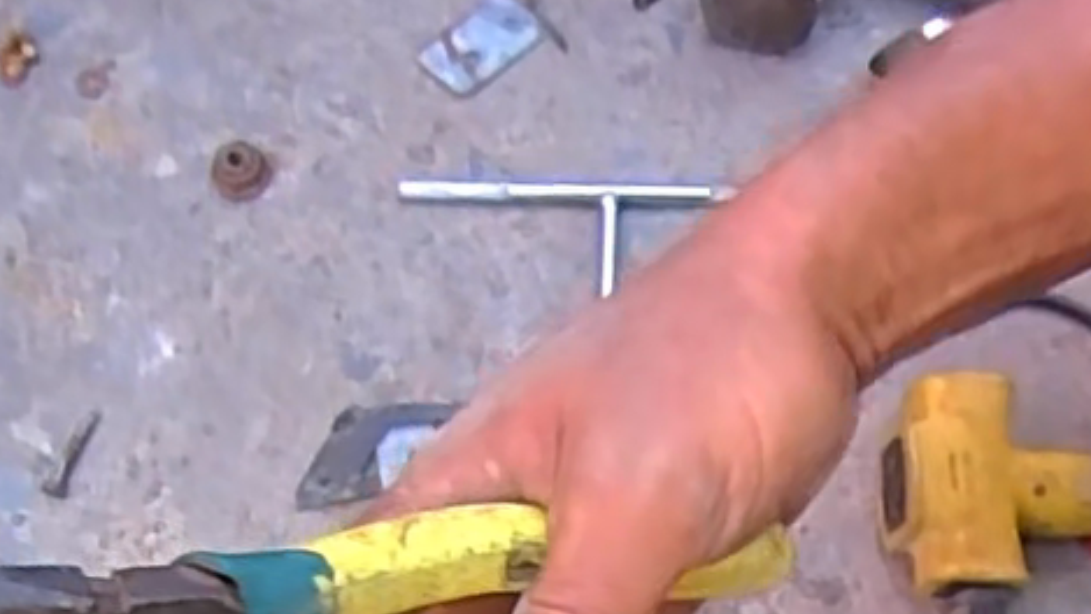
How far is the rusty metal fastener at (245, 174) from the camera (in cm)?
59.4
